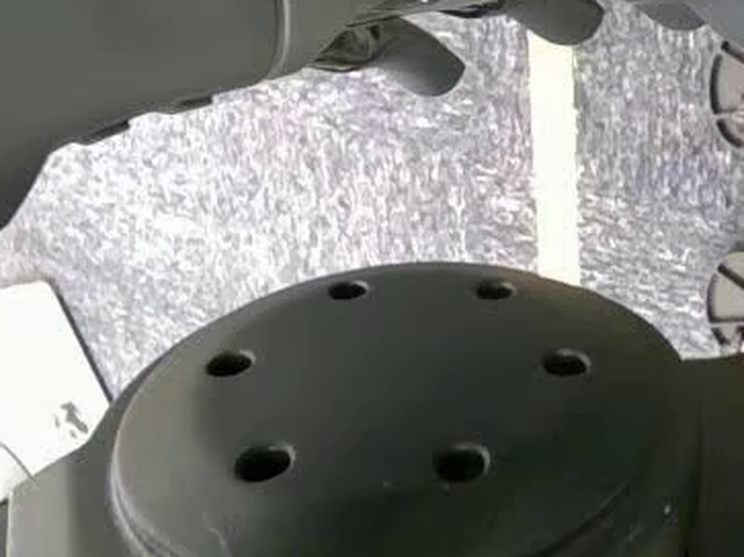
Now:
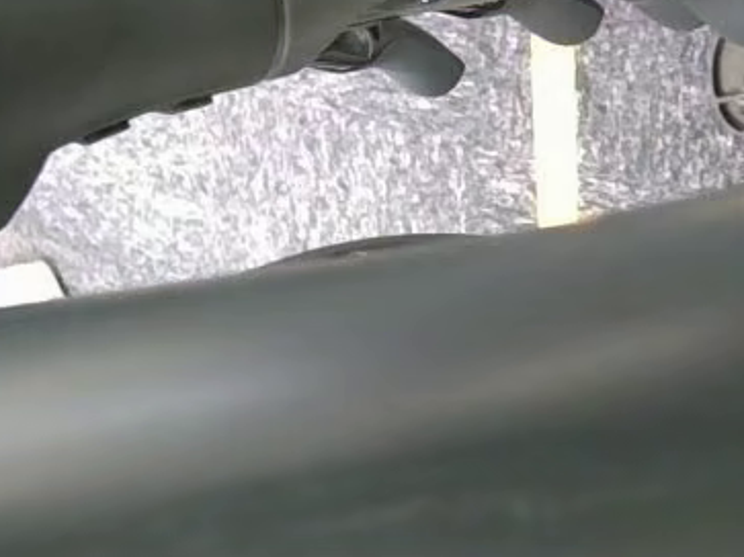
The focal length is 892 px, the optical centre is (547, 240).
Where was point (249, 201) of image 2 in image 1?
[249, 220]
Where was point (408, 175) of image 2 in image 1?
[408, 193]
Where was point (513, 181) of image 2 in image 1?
[512, 198]
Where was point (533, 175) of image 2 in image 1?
[533, 192]
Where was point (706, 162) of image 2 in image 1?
[704, 179]
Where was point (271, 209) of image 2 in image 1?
[272, 228]
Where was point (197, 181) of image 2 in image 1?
[198, 200]
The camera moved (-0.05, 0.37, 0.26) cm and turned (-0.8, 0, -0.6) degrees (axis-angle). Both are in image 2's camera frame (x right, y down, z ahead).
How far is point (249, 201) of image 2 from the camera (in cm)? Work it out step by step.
In image 1: (249, 220)
Lens distortion: small
Corrected for the turn = (249, 220) rotated by (0.8, 0, 0.6) degrees = (249, 204)
Disparity in y = 204 - 201 = 3 px, too small to triangulate
Depth by eye ~ 113.5 cm
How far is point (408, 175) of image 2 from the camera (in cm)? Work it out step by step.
In image 1: (408, 193)
Lens distortion: small
Corrected for the turn = (408, 193) rotated by (0.8, 0, 0.6) degrees = (408, 179)
Disparity in y = 179 - 175 = 4 px, too small to triangulate
Depth by eye ~ 95.2 cm
